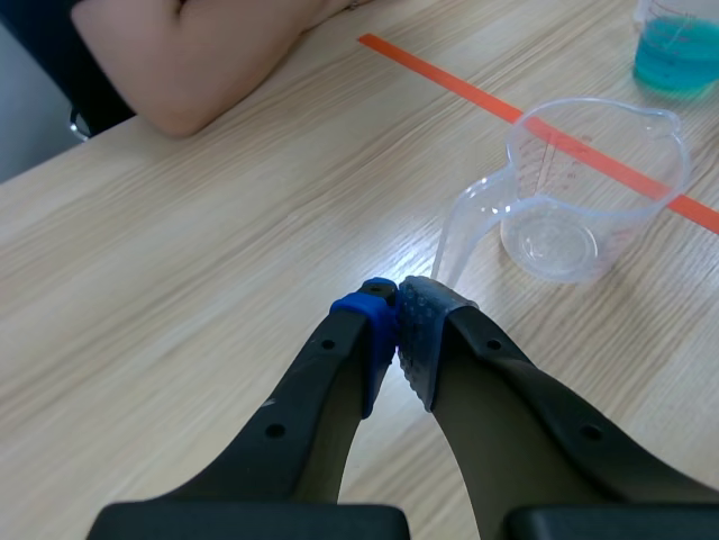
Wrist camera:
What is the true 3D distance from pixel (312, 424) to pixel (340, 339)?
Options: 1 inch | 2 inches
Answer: 1 inch
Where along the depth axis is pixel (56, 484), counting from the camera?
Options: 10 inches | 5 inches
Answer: 10 inches
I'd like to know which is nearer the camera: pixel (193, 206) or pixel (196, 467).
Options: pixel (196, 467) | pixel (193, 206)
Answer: pixel (196, 467)
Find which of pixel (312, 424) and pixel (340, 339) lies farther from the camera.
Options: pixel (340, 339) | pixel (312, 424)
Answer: pixel (340, 339)
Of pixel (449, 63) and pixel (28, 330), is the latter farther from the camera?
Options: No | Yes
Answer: No
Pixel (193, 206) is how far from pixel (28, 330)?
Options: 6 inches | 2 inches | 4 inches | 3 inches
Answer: 6 inches
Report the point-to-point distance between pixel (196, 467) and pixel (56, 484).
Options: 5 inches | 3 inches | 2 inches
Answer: 3 inches
